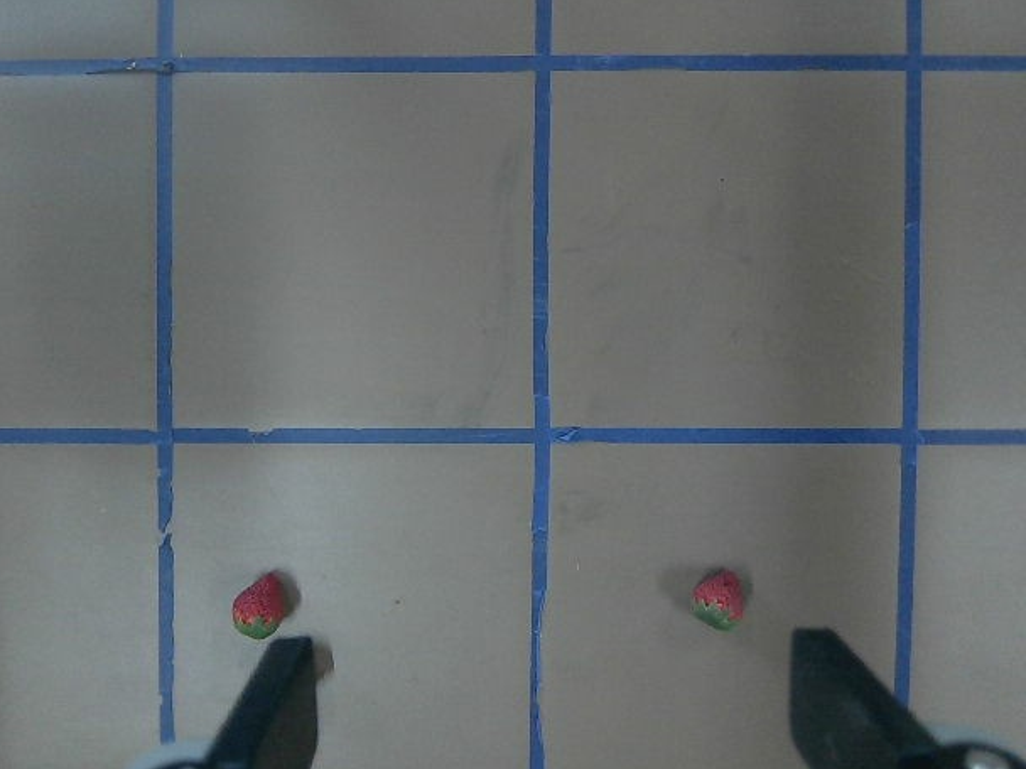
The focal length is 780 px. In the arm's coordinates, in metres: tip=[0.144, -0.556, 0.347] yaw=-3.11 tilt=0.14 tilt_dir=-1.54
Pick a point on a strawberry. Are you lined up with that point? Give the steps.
Strawberry: at (259, 607)
Where the gripper would land: (515, 477)
Error right in the picture: about -0.159 m
Error up in the picture: about -0.074 m
Picture right, in the arm's axes = (cos(yaw), sin(yaw)) = (cos(-3.11), sin(-3.11)) = (-1.000, -0.032)
Picture up, in the arm's axes = (-sin(yaw), cos(yaw)) = (0.032, -1.000)
Move = error right * picture right + error up * picture up = -0.159 * (-1.000, -0.032) + (-0.074) * (0.032, -1.000) = (0.157, 0.079) m
Goal = tip + move = (0.144, -0.556) + (0.157, 0.079) = (0.301, -0.477) m
Length of the move = sqrt(0.157^2 + 0.079^2) = 0.176 m
Lined up (within 0.02 m)? 0.176 >= 0.02, so no
